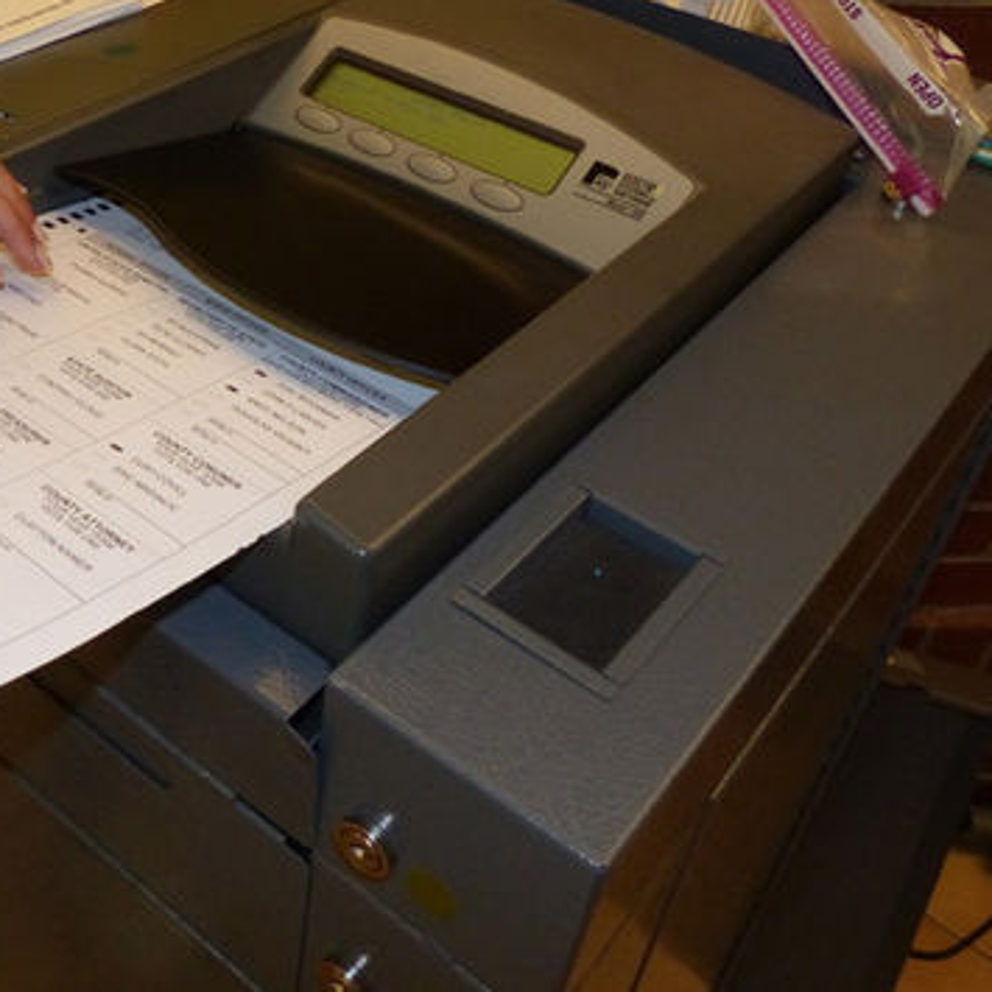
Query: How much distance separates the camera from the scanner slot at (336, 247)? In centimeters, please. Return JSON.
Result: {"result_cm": 76.5}
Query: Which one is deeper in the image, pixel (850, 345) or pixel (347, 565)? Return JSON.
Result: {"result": "pixel (850, 345)"}
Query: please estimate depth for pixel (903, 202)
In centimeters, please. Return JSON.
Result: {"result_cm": 79.1}
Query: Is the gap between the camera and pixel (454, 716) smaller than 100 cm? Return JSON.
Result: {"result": true}
